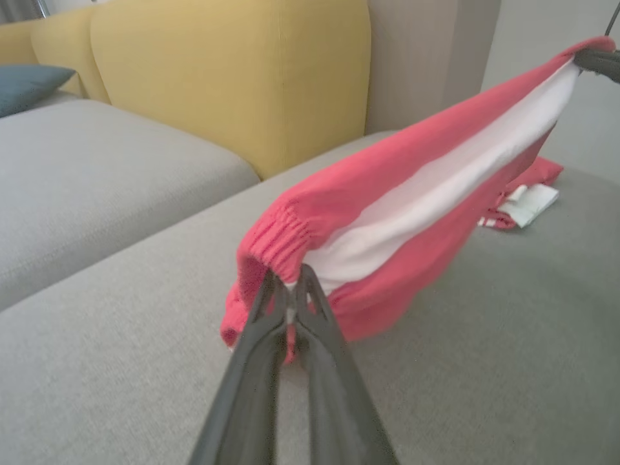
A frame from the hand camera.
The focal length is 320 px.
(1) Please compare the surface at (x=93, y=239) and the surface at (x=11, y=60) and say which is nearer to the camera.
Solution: the surface at (x=93, y=239)
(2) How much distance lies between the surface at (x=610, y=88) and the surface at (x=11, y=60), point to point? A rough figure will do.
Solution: 301 cm
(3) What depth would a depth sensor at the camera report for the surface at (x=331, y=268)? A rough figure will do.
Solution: 11 cm
